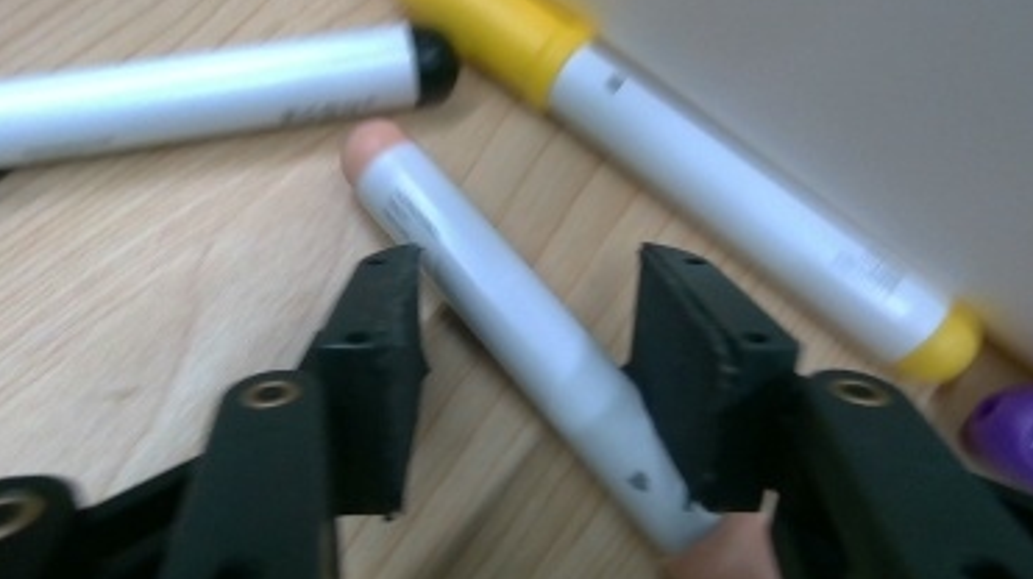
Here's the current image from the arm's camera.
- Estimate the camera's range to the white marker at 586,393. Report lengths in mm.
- ~96 mm
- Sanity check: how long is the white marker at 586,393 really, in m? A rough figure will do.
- ~0.09 m
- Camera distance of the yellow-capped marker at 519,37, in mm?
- ~117 mm
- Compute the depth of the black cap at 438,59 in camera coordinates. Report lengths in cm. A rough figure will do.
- ~12 cm
